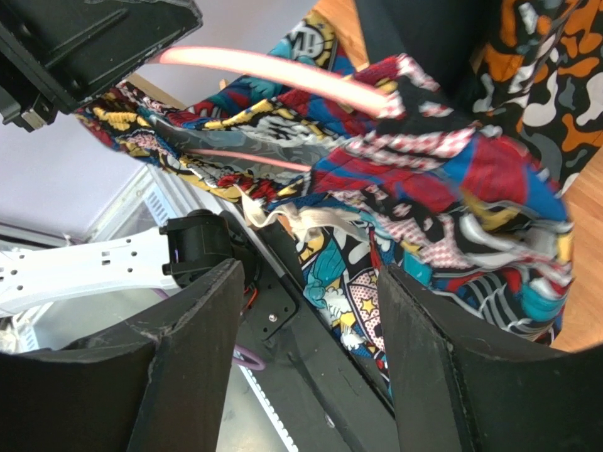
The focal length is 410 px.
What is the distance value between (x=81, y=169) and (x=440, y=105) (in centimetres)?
66.8

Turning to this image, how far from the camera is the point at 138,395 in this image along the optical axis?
0.211 feet

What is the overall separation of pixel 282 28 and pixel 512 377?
2.427 feet

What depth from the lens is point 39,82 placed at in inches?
7.88

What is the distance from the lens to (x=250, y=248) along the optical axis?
0.57m

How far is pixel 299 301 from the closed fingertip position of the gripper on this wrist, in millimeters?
392

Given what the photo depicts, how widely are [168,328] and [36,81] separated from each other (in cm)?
17.9

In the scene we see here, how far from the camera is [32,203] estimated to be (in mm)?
676

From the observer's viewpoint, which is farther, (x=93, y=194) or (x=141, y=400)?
(x=93, y=194)

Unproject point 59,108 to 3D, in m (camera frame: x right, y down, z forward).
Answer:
(-0.126, -0.061, 0.212)

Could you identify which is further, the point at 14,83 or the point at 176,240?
the point at 176,240

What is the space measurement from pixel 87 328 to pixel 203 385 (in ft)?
2.37

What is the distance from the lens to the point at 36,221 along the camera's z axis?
2.300ft

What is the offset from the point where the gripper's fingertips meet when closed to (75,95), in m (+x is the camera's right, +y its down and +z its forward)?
(-0.120, -0.085, 0.062)

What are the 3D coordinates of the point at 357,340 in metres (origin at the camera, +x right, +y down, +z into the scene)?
(0.068, 0.137, 0.484)

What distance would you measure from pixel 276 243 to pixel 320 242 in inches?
3.31

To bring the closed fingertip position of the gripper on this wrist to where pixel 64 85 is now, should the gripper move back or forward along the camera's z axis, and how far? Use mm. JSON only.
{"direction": "forward", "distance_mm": 58}

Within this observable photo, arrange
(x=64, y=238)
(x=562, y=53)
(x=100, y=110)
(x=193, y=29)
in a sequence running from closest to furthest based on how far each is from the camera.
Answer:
(x=193, y=29)
(x=100, y=110)
(x=562, y=53)
(x=64, y=238)

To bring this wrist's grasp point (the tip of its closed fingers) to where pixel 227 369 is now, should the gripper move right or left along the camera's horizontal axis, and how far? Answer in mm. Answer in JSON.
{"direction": "left", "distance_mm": 25}

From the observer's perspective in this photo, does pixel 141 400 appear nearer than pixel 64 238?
Yes

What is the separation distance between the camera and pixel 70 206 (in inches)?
28.39

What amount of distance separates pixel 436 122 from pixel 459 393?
0.478ft

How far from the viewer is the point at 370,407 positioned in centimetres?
46.0

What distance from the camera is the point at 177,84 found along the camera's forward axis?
2.179 feet

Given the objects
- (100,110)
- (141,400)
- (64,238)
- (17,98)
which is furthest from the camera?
(64,238)

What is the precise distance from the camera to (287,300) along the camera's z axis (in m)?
0.53

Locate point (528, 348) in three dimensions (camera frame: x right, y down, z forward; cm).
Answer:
(4.0, 2.1, 7.0)
